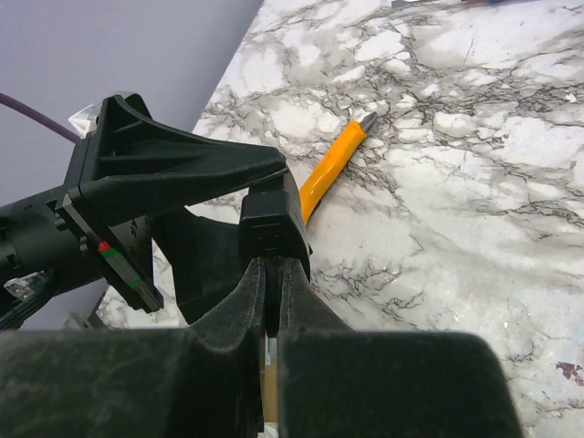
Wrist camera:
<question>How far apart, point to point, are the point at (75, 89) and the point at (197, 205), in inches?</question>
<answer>Around 8.9 in.</answer>
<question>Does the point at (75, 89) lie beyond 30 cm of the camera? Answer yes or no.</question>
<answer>yes</answer>
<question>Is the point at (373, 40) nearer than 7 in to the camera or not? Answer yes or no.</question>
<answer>no</answer>
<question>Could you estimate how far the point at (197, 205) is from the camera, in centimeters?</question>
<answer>That's 47.7 cm.</answer>
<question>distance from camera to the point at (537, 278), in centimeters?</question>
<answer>Somewhere near 23.9 cm.</answer>
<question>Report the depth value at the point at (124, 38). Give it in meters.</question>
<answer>It's 0.498 m away.</answer>
